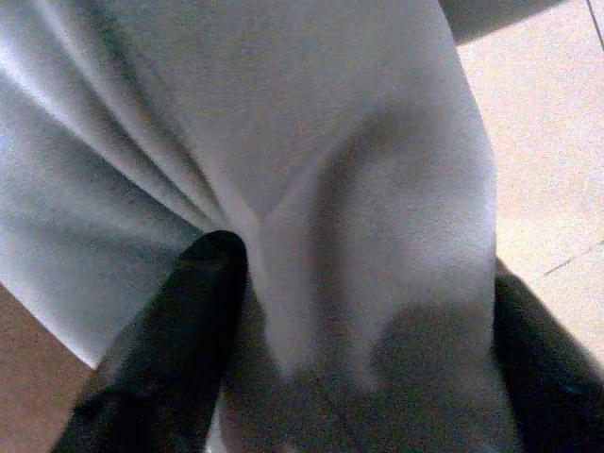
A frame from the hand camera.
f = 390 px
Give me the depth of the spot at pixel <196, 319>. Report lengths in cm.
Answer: 6.6 centimetres.
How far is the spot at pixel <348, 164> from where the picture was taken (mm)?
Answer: 68 millimetres.
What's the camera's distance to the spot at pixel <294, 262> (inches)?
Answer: 2.8 inches.
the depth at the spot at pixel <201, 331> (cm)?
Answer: 6.6 centimetres.
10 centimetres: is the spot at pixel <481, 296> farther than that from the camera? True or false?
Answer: False.
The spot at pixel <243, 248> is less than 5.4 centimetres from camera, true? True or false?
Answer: False.
